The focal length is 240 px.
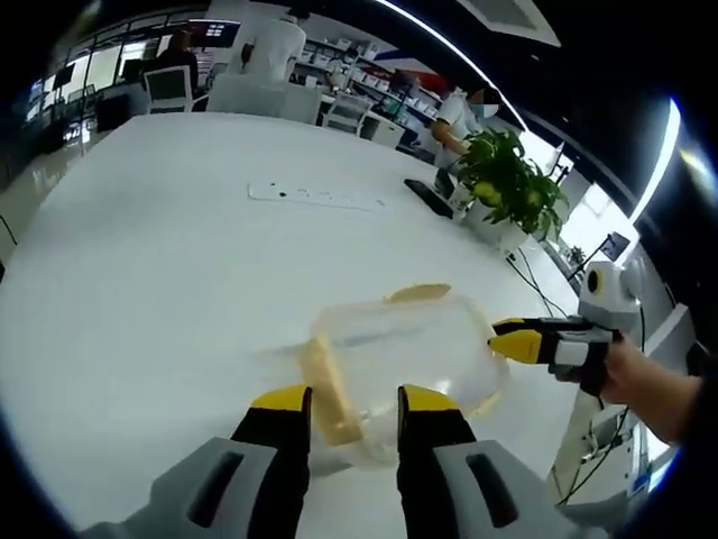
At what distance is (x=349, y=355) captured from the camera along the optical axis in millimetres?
215

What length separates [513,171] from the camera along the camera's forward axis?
46.7 centimetres

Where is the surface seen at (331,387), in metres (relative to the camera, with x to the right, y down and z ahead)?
(-0.012, 0.057, 0.113)

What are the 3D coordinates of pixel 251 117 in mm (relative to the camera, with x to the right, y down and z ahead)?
(-362, -564, 637)

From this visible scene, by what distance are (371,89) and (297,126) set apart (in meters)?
4.24

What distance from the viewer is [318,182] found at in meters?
0.43

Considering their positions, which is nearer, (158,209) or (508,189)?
(158,209)

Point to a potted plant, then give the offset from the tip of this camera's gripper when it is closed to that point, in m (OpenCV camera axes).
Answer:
(511, 180), offset (0.408, -0.304, 0.356)

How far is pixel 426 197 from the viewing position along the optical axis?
628mm

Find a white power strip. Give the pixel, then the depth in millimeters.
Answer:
(318, 197), 389 millimeters

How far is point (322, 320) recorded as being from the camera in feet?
0.75

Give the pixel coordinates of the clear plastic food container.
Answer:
(410, 359)

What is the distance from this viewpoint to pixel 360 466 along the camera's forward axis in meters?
0.14

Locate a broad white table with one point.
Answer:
(146, 247)

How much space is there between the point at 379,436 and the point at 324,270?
7.44 inches

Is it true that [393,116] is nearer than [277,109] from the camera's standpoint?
No

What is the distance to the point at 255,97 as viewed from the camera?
2.107ft

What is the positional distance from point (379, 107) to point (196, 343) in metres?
4.51

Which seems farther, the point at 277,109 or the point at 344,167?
the point at 277,109

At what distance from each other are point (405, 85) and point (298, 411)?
178.34 inches

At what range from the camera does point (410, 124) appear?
4.05 metres
